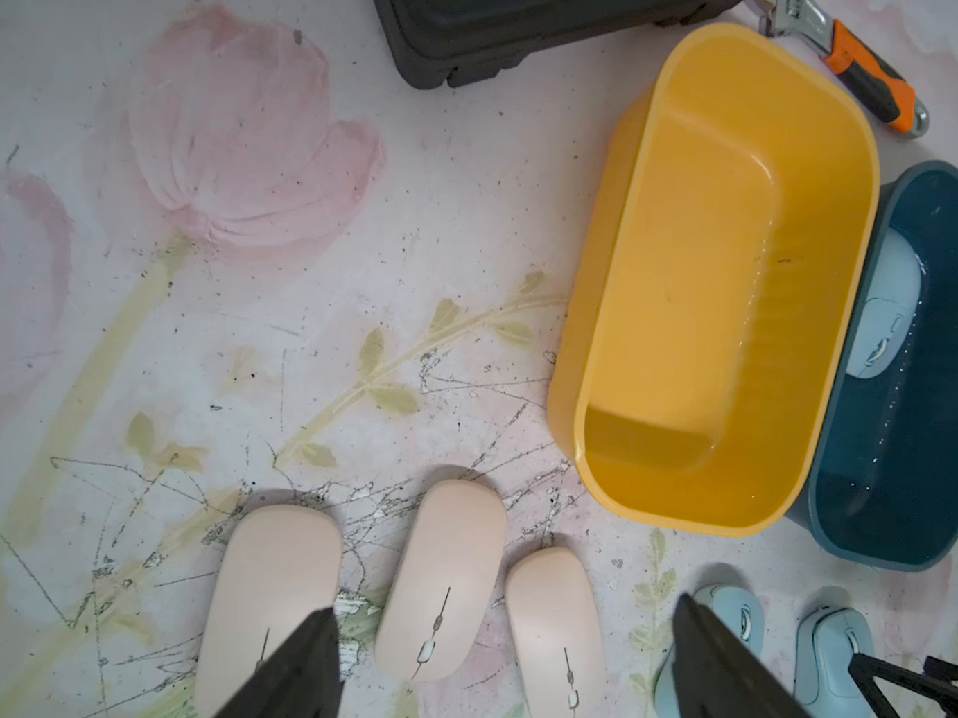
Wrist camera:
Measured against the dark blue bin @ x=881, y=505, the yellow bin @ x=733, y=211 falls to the left in the image.
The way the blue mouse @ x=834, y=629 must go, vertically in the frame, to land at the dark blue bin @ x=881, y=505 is up.
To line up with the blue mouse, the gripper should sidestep right.
